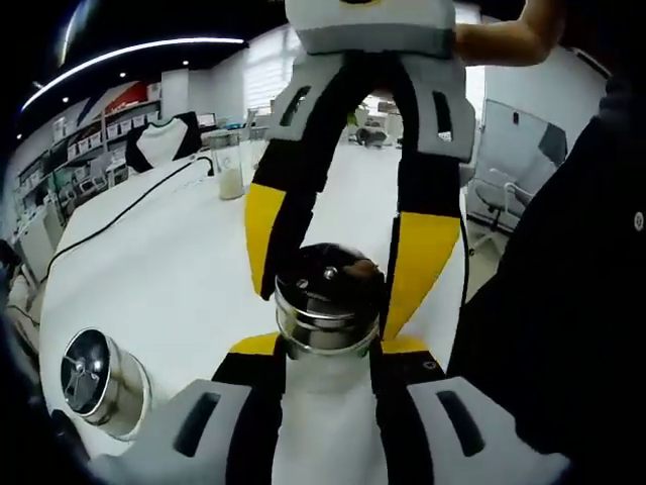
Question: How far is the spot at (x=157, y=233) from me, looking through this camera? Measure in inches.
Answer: 10.0 inches.

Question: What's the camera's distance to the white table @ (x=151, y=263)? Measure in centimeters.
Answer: Roughly 19.8 centimeters from the viewpoint.

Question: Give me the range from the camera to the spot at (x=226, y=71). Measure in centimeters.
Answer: 323.3 centimeters.

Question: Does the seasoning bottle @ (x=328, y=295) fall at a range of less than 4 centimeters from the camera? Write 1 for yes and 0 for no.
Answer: 0

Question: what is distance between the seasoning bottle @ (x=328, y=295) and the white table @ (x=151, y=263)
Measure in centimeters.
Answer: About 25.8 centimeters.

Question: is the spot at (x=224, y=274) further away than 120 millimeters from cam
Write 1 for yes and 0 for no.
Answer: 1

